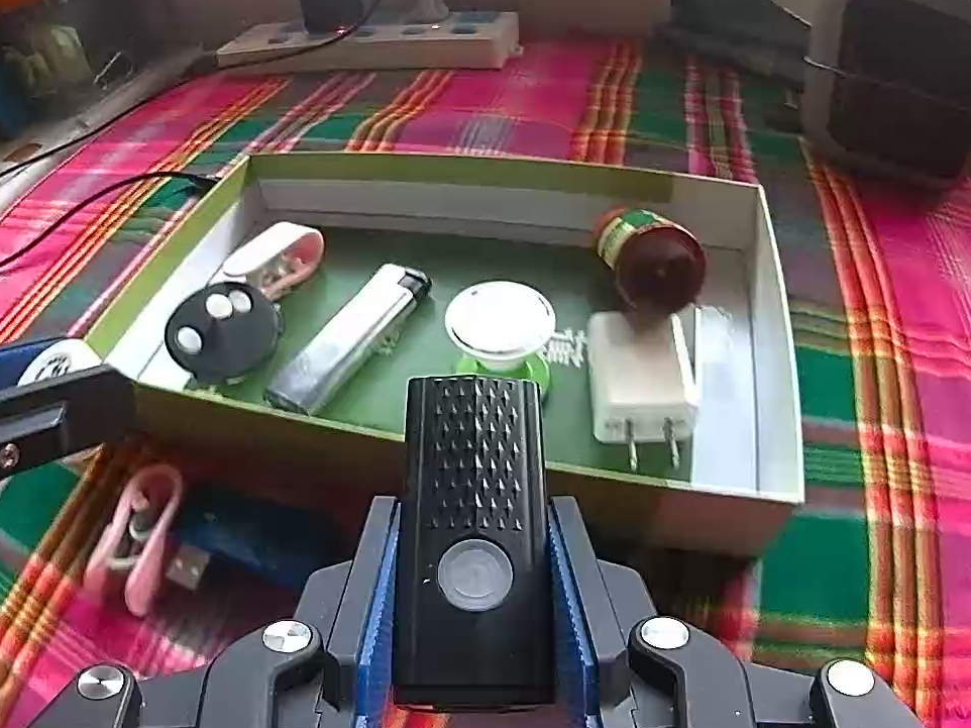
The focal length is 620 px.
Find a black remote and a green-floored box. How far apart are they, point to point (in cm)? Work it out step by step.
Black remote: at (472, 628), depth ≈ 9.5 cm
Green-floored box: at (450, 218), depth ≈ 27.6 cm
Offset across the image ≈ 10.9 cm
Depth offset = 27.6 − 9.5 = 18.1 cm
Straight-line distance = √(offset across the image² + depth offset²) = √(10.9² + 18.1²) = 21.1 cm
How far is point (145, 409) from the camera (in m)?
0.193
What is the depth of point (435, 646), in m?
0.094
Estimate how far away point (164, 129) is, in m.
0.411
